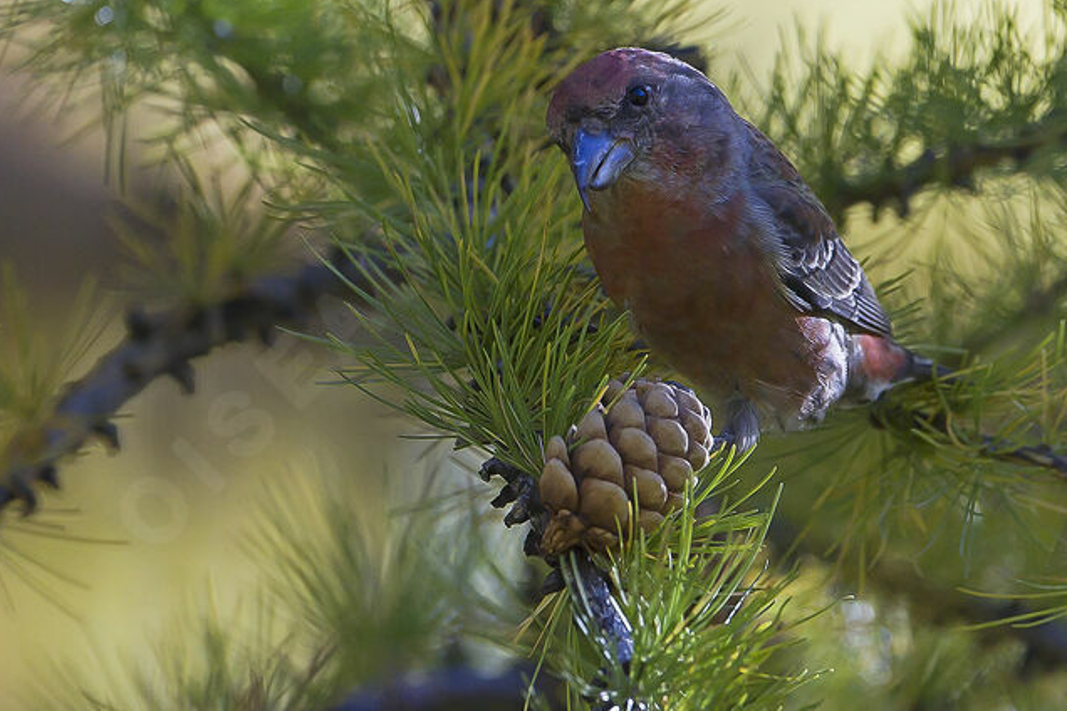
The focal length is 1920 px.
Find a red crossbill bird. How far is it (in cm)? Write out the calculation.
Position in the image: (718, 247)
Edge pixels: (581, 66), (836, 401)
Size in the image = sqrt((836 - 581)**2 + (401 - 66)**2) = 421 px
Actual size ~ 10.4 cm
Depth = focal length * actual size / size in the image = 1920 * 10.4 / 421 = 47.4 cm
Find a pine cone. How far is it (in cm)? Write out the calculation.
Position in the image: (623, 465)
Edge pixels: (541, 544), (693, 396)
Size in the image = sqrt((693 - 541)**2 + (544 - 396)**2) = 212 px
Actual size ~ 3.8 cm
Depth = focal length * actual size / size in the image = 1920 * 3.8 / 212 = 34.4 cm
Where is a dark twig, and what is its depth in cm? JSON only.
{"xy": [66, 436], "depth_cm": 42.7}
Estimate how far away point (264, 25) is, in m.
0.486
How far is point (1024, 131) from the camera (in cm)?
45.6
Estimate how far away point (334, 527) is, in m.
0.508
